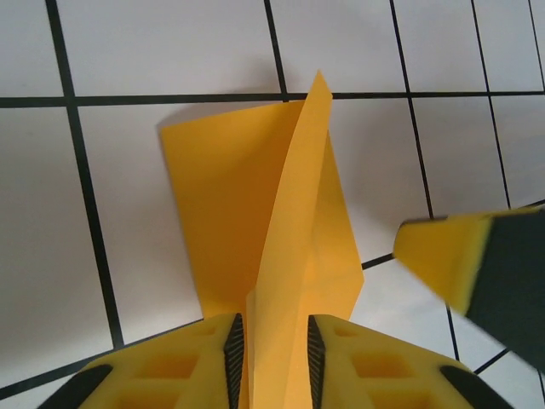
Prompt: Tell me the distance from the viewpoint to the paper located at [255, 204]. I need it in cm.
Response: around 16.4 centimeters

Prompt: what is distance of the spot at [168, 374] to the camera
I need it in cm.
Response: around 7.2 centimeters

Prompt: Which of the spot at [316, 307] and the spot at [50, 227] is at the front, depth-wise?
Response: the spot at [50, 227]

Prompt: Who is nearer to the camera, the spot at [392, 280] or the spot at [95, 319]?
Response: the spot at [95, 319]

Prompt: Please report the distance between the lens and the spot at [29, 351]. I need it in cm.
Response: around 11.8 centimeters

